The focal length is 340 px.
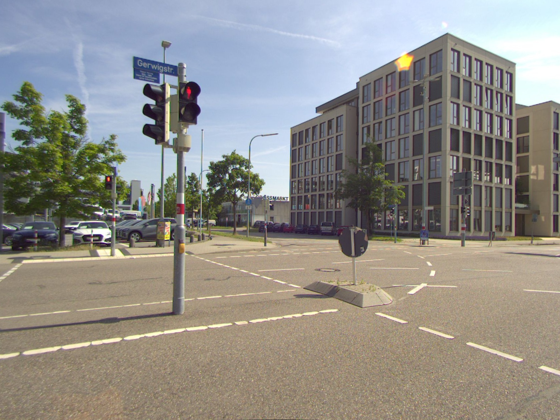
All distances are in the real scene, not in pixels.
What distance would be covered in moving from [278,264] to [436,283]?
4.90m

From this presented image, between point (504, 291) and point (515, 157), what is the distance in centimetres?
7125

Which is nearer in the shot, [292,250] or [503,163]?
[292,250]

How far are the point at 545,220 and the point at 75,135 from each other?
236 feet

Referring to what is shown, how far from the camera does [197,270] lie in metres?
9.43

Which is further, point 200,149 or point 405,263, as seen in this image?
point 200,149

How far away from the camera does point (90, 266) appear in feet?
33.2

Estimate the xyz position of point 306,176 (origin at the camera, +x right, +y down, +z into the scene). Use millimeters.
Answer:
(5722, -6894, 75247)

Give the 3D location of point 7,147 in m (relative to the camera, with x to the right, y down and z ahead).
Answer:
(-11.33, -2.49, 14.36)

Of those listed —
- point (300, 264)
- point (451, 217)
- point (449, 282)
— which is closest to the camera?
point (449, 282)

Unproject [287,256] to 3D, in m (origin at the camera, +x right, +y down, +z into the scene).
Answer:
(0.31, 1.80, 13.88)

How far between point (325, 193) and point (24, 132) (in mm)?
58052

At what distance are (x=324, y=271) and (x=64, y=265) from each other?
305 inches

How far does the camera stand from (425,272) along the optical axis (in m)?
9.67

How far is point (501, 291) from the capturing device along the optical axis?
7119 mm

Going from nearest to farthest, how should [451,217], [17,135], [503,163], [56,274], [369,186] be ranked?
[56,274], [17,135], [369,186], [451,217], [503,163]

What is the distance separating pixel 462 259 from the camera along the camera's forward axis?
43.8ft

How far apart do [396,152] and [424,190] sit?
7.95 meters

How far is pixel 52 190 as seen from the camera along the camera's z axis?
15326mm

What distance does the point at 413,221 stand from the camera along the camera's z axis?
2023 inches

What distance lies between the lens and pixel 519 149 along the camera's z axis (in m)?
64.5

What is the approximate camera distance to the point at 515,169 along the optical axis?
6501 cm

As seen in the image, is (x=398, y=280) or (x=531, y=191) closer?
(x=398, y=280)
